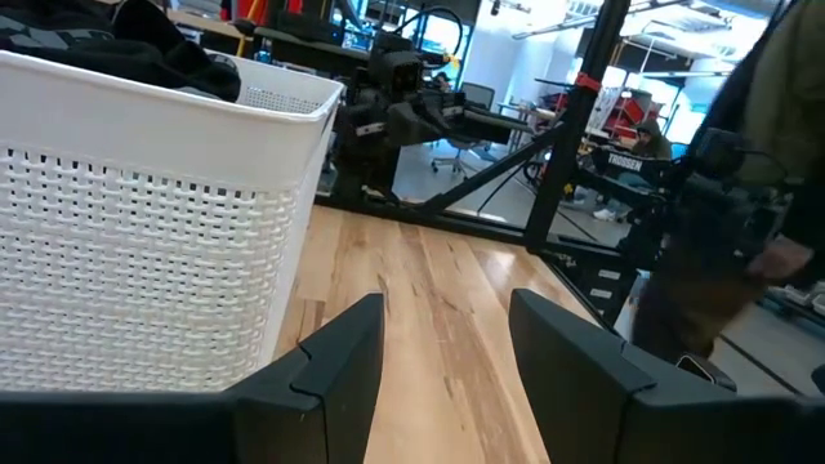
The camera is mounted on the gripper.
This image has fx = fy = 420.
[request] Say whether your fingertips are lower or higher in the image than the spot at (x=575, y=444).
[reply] higher
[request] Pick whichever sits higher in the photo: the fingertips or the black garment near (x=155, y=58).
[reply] the black garment near (x=155, y=58)
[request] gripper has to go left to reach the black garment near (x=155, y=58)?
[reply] yes
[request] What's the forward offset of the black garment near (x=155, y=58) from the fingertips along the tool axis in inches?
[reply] 7.2 inches
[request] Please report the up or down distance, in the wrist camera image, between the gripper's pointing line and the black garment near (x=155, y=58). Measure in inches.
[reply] up by 2.8 inches
